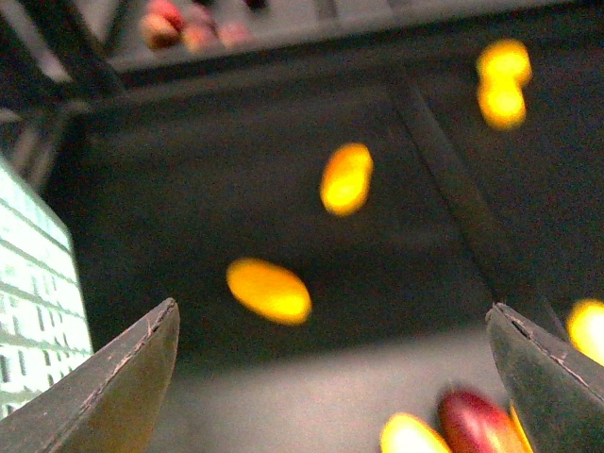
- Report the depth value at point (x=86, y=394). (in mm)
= 66
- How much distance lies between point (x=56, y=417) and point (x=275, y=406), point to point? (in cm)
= 41.1
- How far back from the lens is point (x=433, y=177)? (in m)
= 0.629
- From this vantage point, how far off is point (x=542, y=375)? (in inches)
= 3.2
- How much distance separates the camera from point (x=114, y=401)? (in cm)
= 7.1
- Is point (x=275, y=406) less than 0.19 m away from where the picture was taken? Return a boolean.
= false
